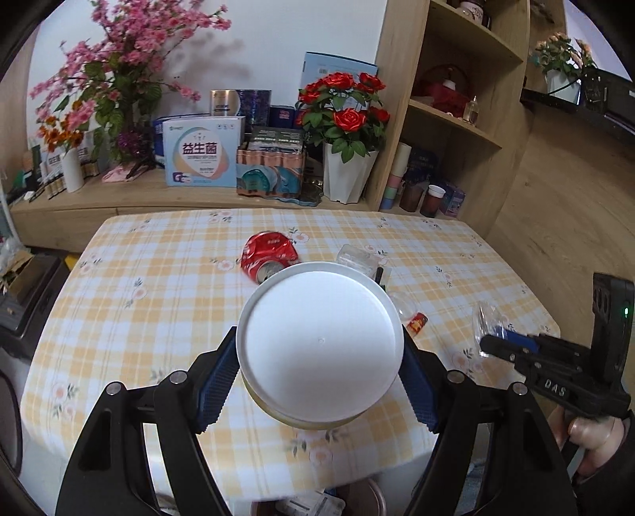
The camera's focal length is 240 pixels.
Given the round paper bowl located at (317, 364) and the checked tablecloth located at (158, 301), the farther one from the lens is the checked tablecloth.
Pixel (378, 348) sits 98 mm from the camera.
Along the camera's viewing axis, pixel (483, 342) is 183 mm out.
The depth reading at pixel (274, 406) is 79 mm.
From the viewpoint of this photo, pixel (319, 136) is 626 mm away.
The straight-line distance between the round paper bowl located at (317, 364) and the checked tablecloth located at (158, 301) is 350 mm.
